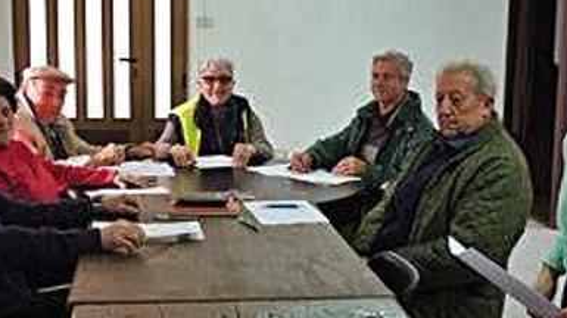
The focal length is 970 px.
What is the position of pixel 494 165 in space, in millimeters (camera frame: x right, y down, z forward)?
(626, 20, 2881)

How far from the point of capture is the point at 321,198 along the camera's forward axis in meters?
3.70

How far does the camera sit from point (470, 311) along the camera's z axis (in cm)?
293

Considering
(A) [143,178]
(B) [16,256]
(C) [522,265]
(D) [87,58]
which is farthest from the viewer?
(D) [87,58]

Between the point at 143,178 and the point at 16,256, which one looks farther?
the point at 143,178

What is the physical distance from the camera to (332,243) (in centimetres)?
285

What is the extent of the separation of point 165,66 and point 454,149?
4.54 m

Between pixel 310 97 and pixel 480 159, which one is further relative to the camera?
pixel 310 97

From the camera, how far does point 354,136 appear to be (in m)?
4.45

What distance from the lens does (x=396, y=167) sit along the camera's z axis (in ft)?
13.5

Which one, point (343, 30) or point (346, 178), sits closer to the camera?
point (346, 178)

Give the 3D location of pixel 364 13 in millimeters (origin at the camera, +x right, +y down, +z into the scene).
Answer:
(614, -1097, 7377)

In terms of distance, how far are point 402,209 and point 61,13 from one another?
4565 millimetres

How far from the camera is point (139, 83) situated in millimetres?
7244

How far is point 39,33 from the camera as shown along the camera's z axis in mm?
7119

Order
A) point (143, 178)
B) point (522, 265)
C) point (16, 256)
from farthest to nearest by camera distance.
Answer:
point (522, 265) > point (143, 178) > point (16, 256)

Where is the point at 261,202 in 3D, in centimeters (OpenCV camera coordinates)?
(-8, 16, 351)

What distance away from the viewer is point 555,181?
254 inches

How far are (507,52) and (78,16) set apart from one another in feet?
10.7

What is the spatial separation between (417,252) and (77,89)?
15.8 feet

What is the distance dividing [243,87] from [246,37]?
37 centimetres

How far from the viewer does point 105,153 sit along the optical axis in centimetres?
450

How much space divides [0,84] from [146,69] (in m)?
3.93
